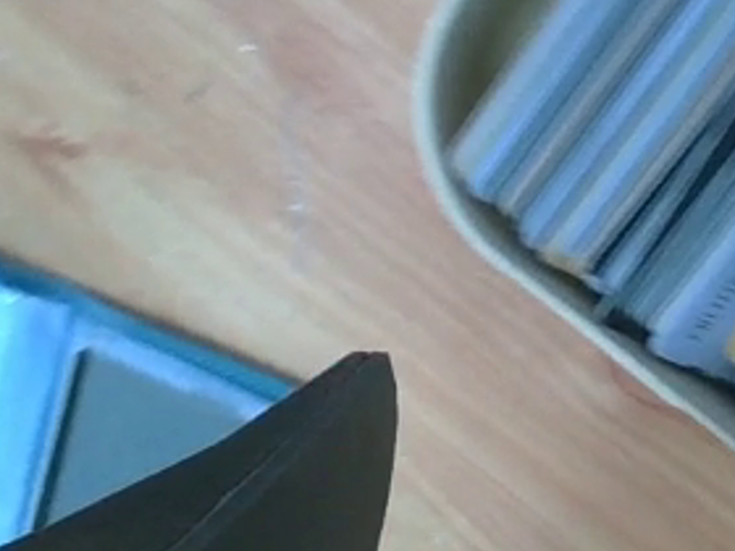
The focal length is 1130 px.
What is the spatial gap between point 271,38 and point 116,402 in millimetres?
98

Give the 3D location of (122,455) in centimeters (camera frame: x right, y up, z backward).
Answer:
(-5.9, -4.4, -30.3)

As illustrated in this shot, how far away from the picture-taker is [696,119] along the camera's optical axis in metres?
0.20

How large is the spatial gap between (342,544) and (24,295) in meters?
0.20

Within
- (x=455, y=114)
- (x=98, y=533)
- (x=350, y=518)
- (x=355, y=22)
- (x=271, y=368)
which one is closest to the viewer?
(x=98, y=533)

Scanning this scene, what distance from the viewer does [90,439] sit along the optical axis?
1.003ft

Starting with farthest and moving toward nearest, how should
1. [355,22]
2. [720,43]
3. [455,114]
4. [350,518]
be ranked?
[355,22] > [455,114] > [720,43] > [350,518]

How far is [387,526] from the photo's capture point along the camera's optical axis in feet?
0.94

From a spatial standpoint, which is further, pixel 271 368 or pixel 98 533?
pixel 271 368

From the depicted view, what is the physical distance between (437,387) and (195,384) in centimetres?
6.0

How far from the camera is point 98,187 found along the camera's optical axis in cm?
30.5

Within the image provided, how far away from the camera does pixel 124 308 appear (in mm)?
308

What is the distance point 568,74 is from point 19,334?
16.5 cm

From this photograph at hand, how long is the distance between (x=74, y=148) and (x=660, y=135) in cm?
16.2

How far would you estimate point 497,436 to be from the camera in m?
0.27

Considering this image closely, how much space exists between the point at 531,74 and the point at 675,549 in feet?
0.39

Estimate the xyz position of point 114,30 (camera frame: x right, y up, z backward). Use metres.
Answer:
(-0.061, 0.061, -0.295)

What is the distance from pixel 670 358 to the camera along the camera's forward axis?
0.21 m

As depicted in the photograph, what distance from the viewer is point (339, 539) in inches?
5.03

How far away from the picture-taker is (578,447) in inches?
10.38

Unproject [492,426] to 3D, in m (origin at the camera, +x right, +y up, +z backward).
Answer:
(0.030, -0.036, -0.272)

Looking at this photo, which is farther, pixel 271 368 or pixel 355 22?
pixel 271 368
